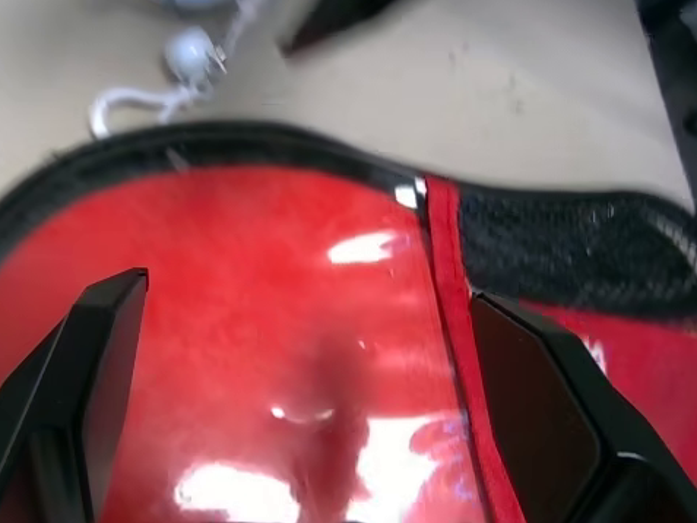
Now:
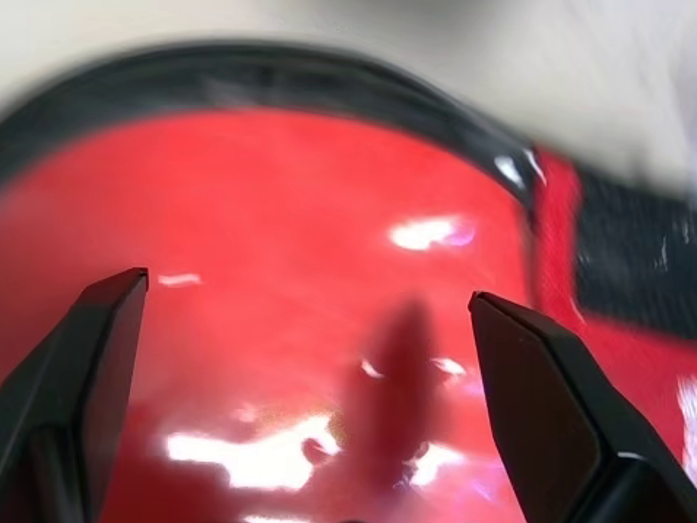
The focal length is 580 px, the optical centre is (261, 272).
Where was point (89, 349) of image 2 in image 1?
on the gripper
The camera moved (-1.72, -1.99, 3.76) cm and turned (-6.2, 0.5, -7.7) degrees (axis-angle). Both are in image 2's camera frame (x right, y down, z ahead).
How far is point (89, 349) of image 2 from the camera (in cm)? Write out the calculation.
Match in image 1: it moves with the camera, so can't triangulate
Depth by eye ≈ 9.4 cm
